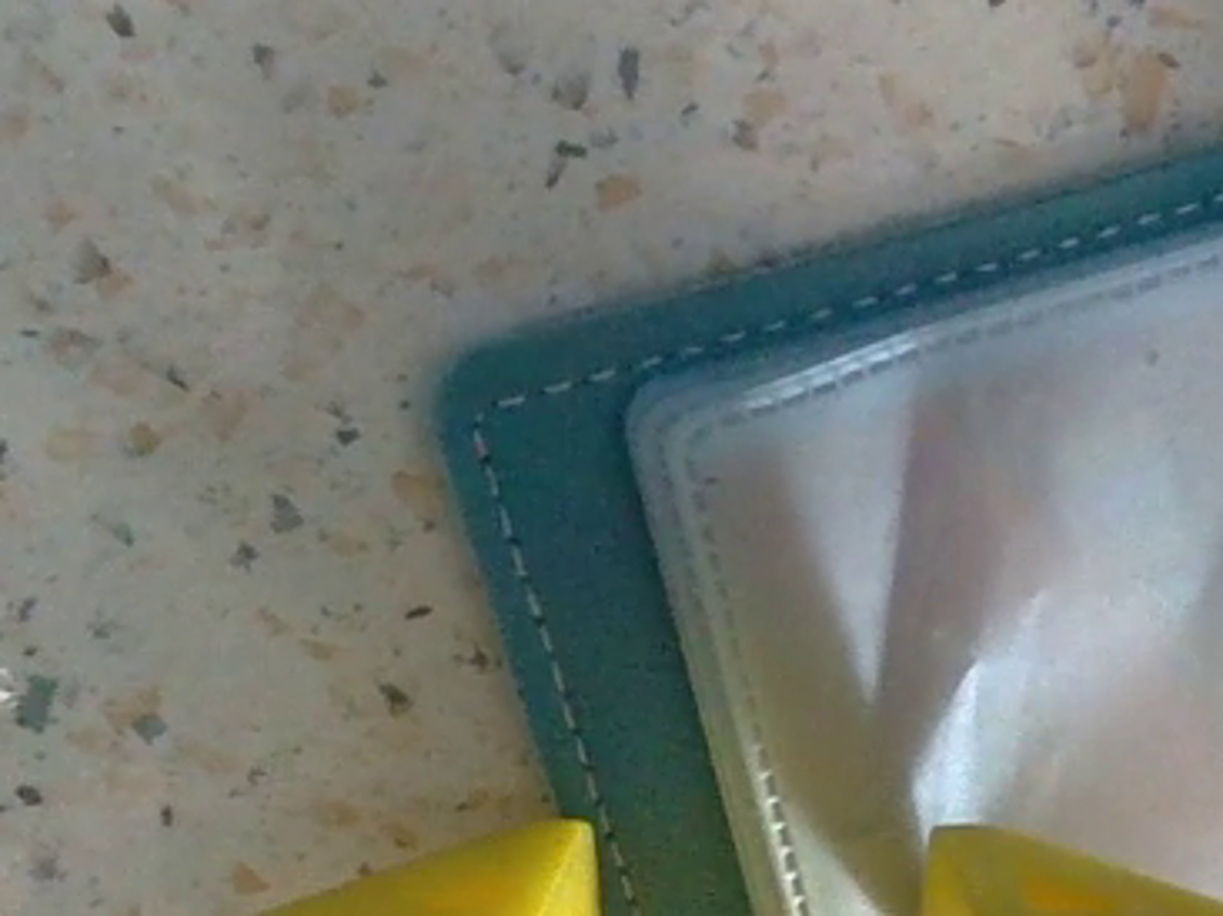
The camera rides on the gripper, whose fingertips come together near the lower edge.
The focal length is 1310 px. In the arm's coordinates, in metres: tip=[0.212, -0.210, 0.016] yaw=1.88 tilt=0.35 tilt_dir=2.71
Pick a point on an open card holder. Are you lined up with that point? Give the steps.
Open card holder: pixel (559, 616)
Spot straight below the gripper: (744, 855)
Gap right in the picture: about -0.013 m
Gap up in the picture: about 0.020 m
Picture right, in the arm's axes = (cos(yaw), sin(yaw)) = (cos(1.88), sin(1.88)) = (-0.304, 0.953)
Picture up, in the arm's axes = (-sin(yaw), cos(yaw)) = (-0.953, -0.304)
Move = gap right * picture right + gap up * picture up = -0.013 * (-0.304, 0.953) + 0.020 * (-0.953, -0.304) = (-0.015, -0.018) m
New position = tip + move = (0.212, -0.210) + (-0.015, -0.018) = (0.197, -0.228) m
Distance to move = sqrt((-0.015)^2 + (-0.018)^2) = 0.023 m
Lined up (within 0.02 m)? 0.023 >= 0.02, so no
